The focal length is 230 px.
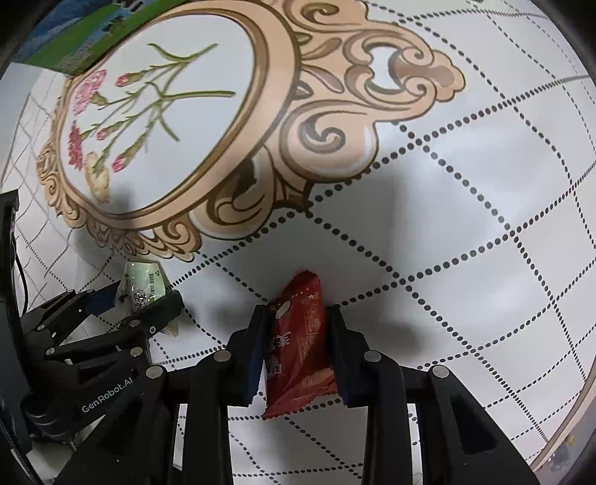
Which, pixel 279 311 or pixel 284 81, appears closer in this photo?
pixel 284 81

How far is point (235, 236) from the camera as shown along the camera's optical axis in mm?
105

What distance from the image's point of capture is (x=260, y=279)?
0.110 m

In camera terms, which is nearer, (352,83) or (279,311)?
(352,83)

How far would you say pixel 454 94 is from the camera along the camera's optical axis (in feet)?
0.206

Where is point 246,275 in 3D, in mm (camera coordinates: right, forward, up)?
(-27, 111, -10)

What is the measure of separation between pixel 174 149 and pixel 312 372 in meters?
0.122

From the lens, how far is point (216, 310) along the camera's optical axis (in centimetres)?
12.2

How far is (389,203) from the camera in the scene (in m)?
0.086

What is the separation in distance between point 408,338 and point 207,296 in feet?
0.360

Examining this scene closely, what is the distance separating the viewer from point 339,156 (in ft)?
0.278

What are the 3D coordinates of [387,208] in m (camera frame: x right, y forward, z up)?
(0.035, 0.087, 0.019)

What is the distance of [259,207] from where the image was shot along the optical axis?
98mm

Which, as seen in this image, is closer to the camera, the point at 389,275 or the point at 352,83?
the point at 352,83

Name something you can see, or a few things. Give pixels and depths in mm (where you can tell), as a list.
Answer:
- green packet (143,284)
- red snack packet (298,347): 92 mm

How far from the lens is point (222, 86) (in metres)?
0.078

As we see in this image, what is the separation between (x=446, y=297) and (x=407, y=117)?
81 mm

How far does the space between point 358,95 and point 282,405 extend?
13.2cm
